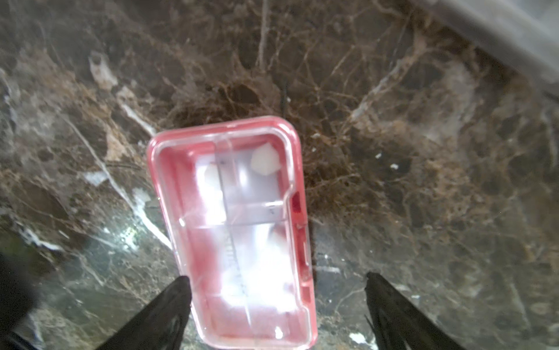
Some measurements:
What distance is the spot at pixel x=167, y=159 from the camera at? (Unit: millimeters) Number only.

90

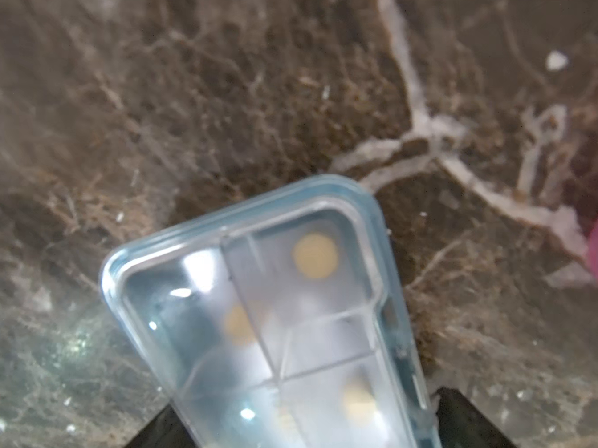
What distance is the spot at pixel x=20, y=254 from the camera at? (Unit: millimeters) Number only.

95

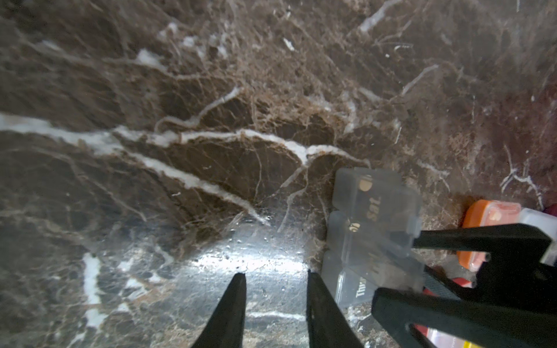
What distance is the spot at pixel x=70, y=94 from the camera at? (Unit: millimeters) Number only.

80

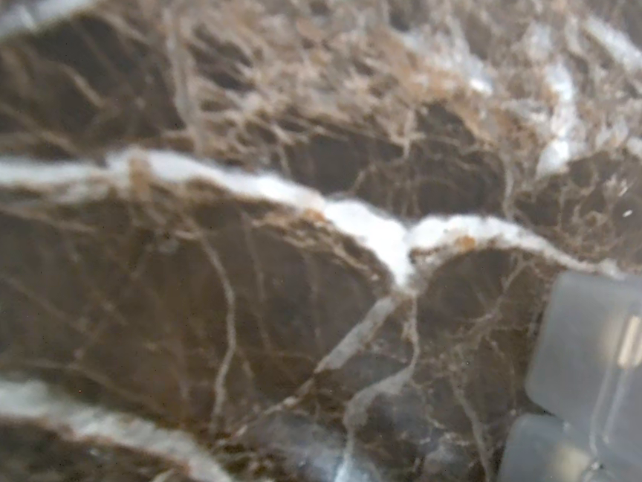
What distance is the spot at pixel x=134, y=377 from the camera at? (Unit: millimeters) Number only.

78

